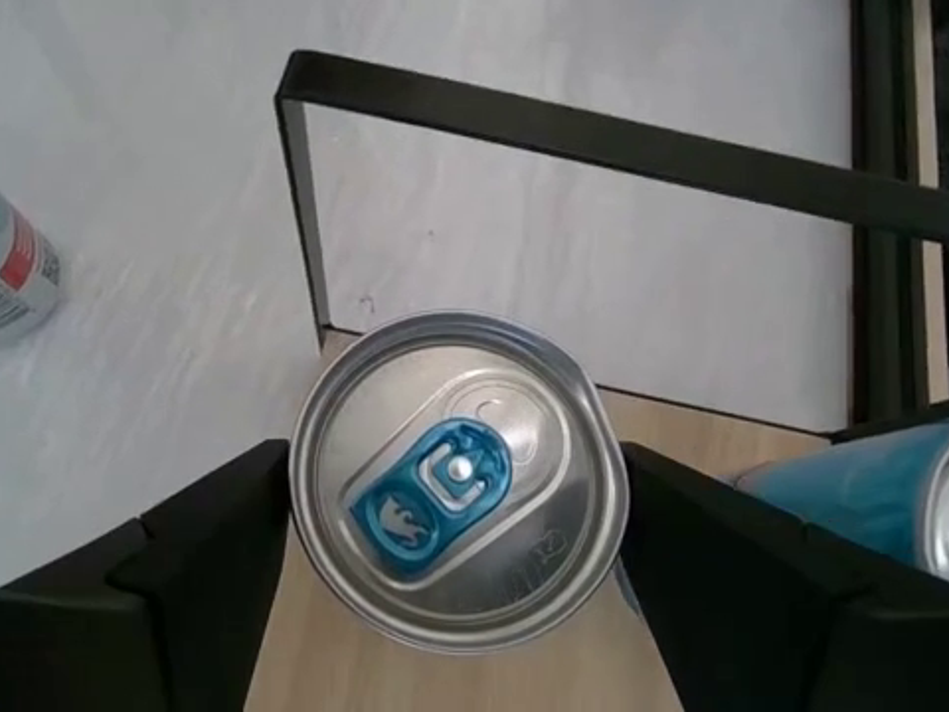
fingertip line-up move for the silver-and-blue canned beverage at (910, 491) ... 7.8cm to the right, 0.4cm down
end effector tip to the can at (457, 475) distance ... 2.1cm
